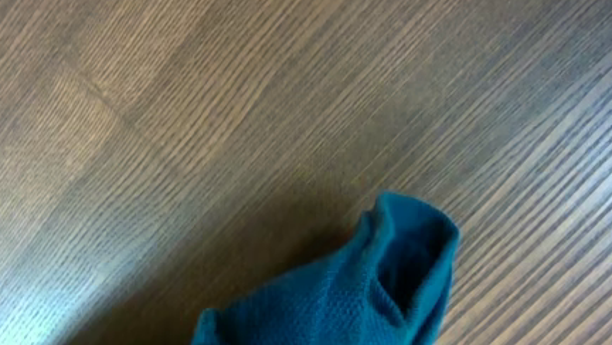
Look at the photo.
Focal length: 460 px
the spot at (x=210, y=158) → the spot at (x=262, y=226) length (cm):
4.6
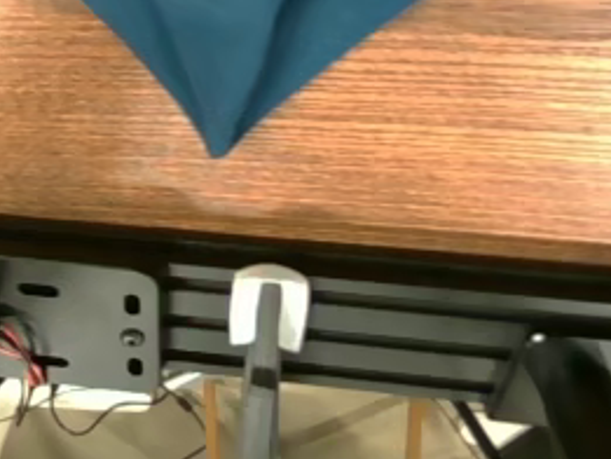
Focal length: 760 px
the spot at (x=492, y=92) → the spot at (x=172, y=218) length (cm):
11.6
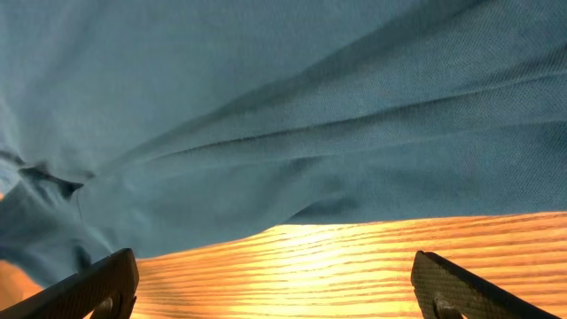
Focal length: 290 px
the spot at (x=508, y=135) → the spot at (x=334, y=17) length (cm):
11.8
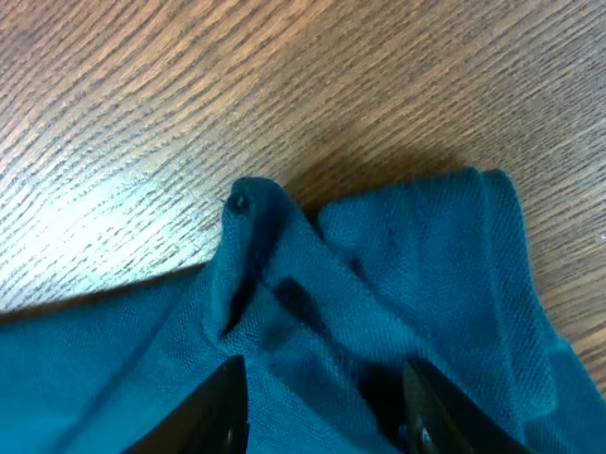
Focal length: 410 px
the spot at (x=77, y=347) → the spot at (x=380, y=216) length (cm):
11.3
